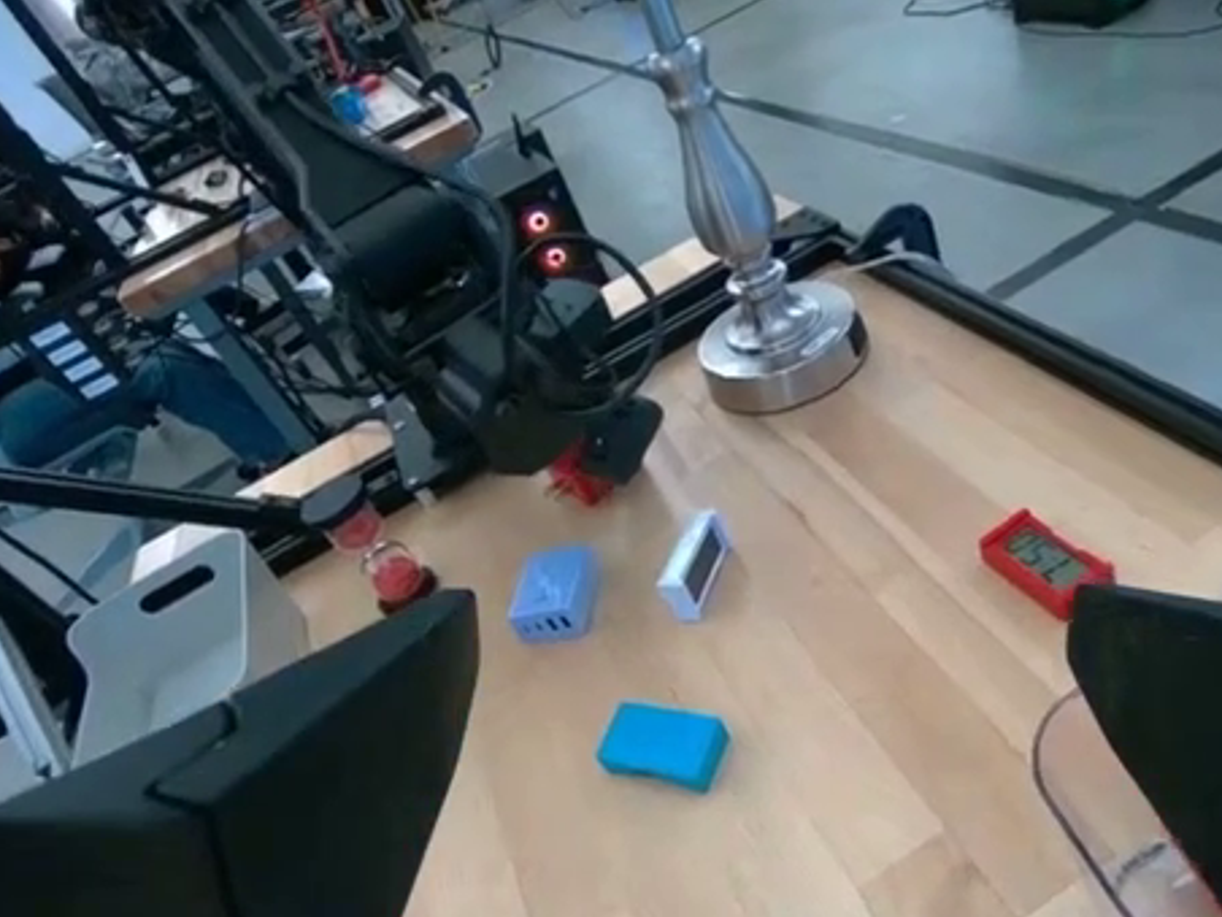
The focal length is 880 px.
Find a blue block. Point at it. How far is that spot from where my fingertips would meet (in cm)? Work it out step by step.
Where the fingertips would meet: pixel (788, 626), depth ≈ 10.9 cm
Blue block: pixel (666, 742), depth ≈ 44.8 cm
Ahead = object depth − fingertip depth = 44.8 − 10.9 = 33.9 cm
Right of the fingertips ≈ -2.9 cm
Down from the fingertips ≈ 11.7 cm
Distance = √(ahead² + right² + down²) = √(33.9² + (-2.9)² + 11.7²) = 36.0 cm
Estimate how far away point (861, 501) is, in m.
0.55
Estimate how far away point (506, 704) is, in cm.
52.9
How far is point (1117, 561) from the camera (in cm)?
44.9
